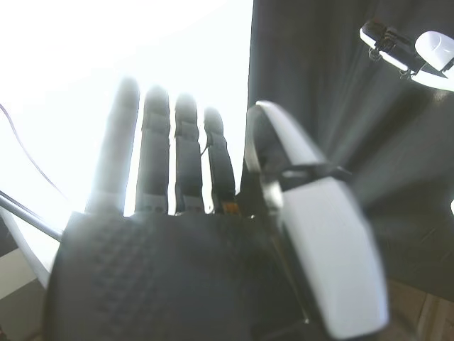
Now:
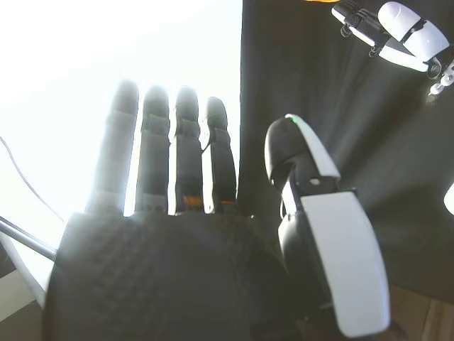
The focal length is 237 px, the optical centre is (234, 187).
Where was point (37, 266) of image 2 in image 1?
[40, 245]
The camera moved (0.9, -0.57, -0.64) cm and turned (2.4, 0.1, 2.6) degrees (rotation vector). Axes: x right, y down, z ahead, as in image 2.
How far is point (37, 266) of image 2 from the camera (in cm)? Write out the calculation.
Match in image 1: (40, 245)
Lens distortion: too large to triangulate
Depth by eye ≈ 36.2 cm
